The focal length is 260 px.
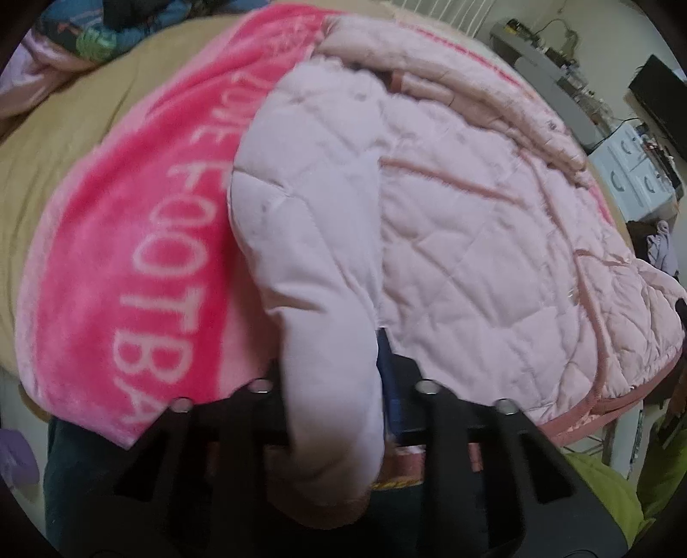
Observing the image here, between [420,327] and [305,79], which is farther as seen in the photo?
[305,79]

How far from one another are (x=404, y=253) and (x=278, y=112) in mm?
125

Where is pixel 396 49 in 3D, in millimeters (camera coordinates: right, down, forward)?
(63, -263, 222)

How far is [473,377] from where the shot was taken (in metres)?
0.116

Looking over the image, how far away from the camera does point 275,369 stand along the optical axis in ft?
0.290

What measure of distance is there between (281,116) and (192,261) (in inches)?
4.19

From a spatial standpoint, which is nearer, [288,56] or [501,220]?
[501,220]

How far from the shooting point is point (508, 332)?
0.427 ft

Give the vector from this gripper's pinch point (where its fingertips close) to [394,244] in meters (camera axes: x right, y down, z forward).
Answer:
(0.027, -0.050, 0.005)

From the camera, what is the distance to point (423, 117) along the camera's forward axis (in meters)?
0.215

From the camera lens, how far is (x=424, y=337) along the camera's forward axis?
0.121m

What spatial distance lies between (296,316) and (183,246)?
3.62 inches

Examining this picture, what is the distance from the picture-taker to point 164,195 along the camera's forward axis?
0.140 metres

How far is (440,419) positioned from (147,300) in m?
0.149

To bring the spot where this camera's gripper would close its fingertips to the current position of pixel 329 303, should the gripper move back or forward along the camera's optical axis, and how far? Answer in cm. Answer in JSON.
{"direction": "back", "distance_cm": 3.9}

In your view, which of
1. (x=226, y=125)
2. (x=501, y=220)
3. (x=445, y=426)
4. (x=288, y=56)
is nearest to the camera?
(x=445, y=426)

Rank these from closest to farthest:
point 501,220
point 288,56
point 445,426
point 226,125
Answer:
point 445,426 → point 501,220 → point 226,125 → point 288,56

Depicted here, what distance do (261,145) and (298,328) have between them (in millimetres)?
103

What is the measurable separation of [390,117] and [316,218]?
0.148 metres

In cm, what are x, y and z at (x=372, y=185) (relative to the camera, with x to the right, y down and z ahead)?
(1.7, -5.0, 14.2)

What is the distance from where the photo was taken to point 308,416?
7.1cm

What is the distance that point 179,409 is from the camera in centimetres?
6.5

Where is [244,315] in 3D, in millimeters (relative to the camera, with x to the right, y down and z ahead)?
(-52, 22, 132)

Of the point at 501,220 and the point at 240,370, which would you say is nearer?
the point at 240,370

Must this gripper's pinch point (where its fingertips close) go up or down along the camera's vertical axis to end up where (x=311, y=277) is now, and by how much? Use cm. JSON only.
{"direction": "up", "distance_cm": 3.3}

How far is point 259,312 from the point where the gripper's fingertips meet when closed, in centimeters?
4.7

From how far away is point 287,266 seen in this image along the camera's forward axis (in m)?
0.096
